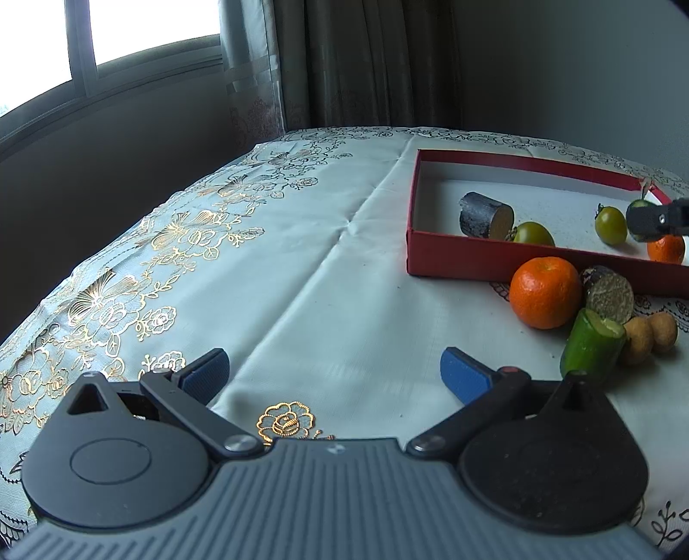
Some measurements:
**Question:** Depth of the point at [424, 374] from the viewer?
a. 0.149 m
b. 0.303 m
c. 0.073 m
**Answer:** a.

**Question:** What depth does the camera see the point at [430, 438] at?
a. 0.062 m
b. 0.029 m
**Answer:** a.

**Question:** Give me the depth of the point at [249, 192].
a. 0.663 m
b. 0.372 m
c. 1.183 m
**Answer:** b.

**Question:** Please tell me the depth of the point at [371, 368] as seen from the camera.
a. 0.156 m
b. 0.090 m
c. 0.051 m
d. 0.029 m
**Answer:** a.

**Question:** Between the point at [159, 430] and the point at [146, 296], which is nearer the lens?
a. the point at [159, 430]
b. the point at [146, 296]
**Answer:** a.

